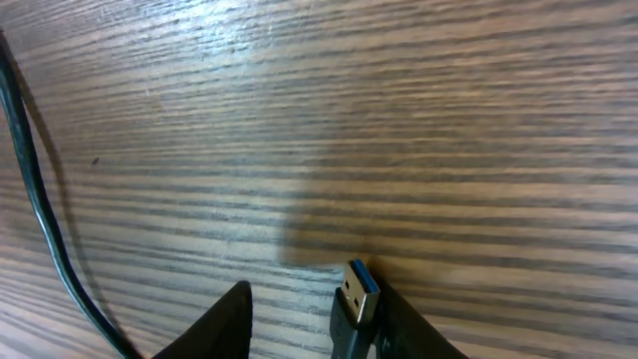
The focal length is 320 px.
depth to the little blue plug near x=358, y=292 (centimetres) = 8.4
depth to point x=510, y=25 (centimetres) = 6.2
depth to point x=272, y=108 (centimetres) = 8.6
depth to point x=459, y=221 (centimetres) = 7.9
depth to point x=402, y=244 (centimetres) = 8.6
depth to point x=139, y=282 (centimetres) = 13.8
